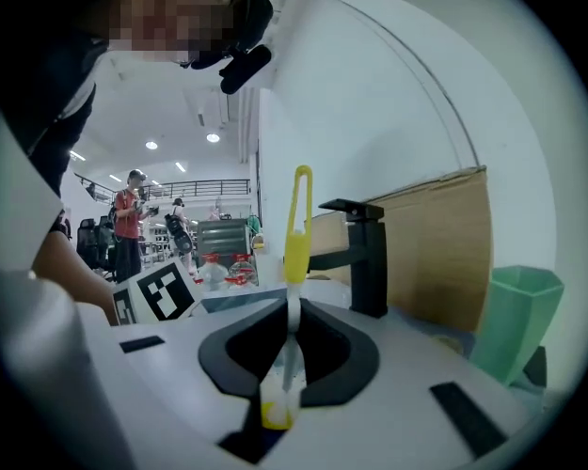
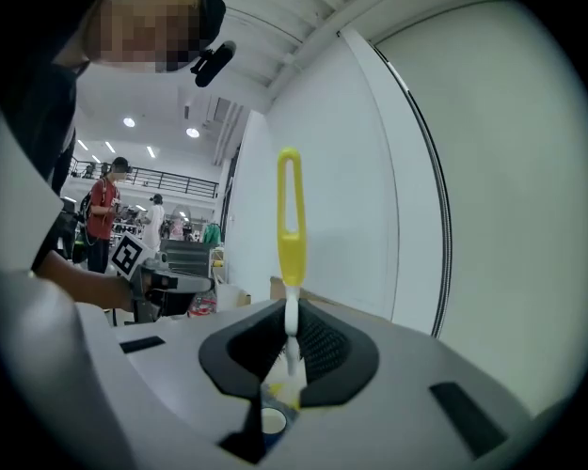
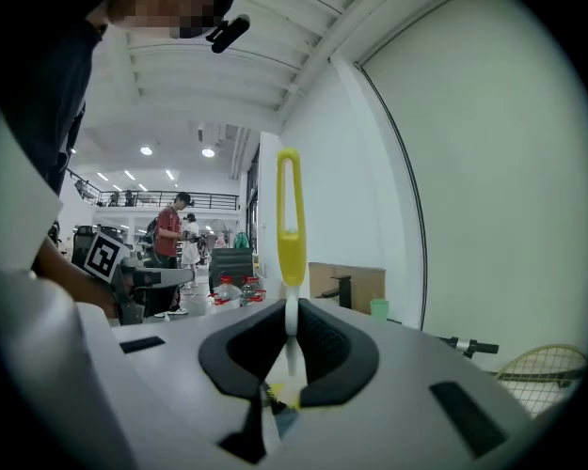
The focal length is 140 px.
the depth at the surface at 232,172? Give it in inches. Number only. 202.8
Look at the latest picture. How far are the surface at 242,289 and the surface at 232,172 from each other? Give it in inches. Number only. 205.3
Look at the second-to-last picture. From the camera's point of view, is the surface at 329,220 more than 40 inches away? No.
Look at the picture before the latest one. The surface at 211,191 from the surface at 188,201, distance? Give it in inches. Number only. 36.8
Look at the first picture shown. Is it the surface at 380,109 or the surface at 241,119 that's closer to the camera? surface at 380,109
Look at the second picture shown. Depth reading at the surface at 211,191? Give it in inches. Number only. 191.7
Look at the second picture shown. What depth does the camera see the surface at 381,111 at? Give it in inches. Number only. 11.6
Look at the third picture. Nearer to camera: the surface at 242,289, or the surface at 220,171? surface at 242,289
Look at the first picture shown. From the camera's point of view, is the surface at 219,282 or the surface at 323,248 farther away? surface at 219,282
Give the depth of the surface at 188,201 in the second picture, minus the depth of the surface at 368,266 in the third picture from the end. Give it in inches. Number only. 169.6
